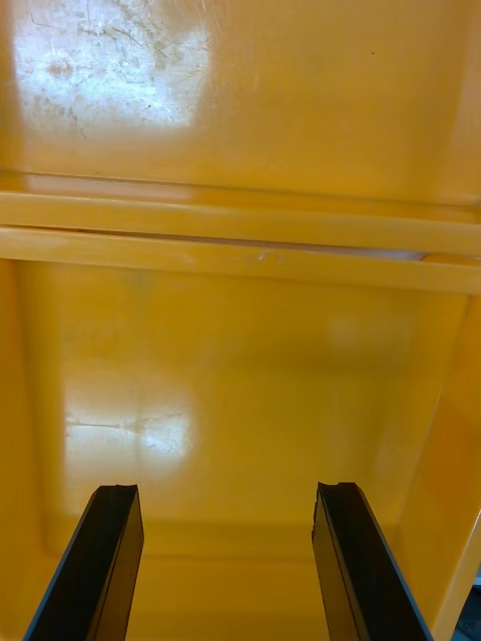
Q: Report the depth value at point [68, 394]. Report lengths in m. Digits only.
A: 0.281
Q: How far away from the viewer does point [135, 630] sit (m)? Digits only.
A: 0.309
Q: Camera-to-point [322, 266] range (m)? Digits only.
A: 0.190
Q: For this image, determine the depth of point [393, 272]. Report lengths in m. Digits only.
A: 0.192
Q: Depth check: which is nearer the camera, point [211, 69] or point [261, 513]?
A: point [211, 69]
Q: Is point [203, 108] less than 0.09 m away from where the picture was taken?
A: no
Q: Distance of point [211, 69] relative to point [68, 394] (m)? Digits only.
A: 0.229
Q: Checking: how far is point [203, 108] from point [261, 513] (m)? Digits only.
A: 0.305
